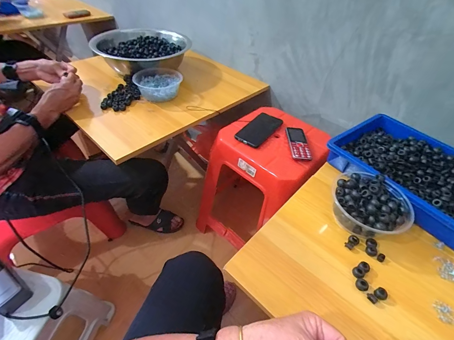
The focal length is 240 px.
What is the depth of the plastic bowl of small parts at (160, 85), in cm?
74.1
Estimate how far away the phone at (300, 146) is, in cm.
64.7
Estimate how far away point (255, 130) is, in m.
0.68
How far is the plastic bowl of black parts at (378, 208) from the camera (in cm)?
43.8
